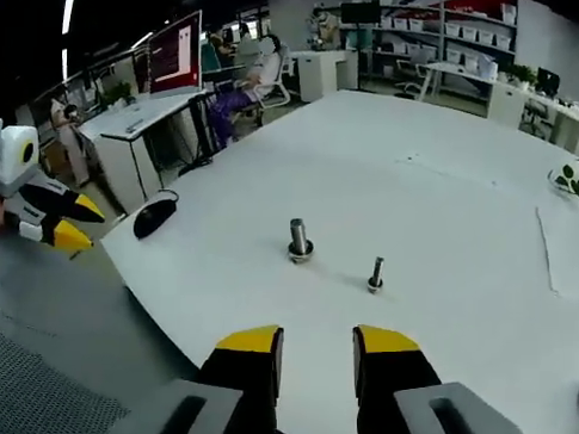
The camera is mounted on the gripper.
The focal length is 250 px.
Of the smaller bolt at (375,277) and the white table at (470,205), which is a longer way from the camera? -> The white table.
Of the spot at (479,250) and the spot at (362,341), which is a longer way from the camera? -> The spot at (479,250).
Of the spot at (442,254) and the spot at (245,51), which is a longer way from the camera? -> The spot at (245,51).
Of the spot at (492,70) and the spot at (147,297), which is a longer way from the camera? -> The spot at (492,70).
What's the camera's distance to the spot at (352,241) (centimetres)? Round it. -> About 38 centimetres.
